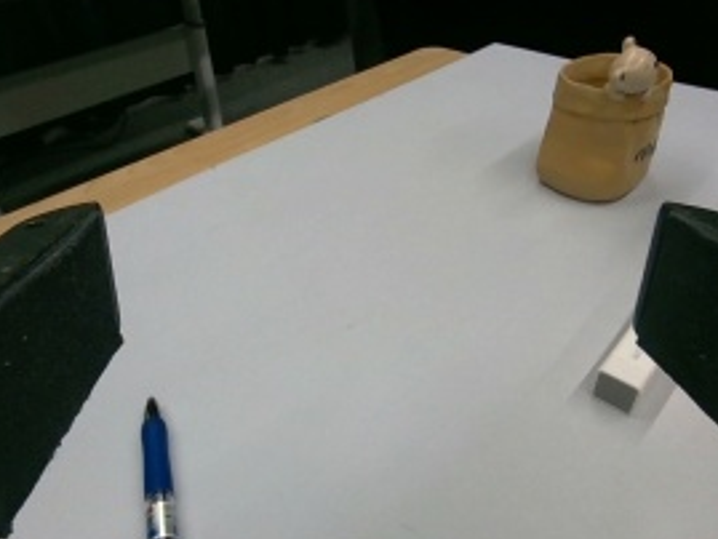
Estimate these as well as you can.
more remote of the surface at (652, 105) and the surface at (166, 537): The surface at (652, 105)
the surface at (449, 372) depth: 291 millimeters
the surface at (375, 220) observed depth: 401 millimeters
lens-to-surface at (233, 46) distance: 2415 millimeters
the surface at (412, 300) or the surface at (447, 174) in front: The surface at (412, 300)
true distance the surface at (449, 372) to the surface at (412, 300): 57 millimeters
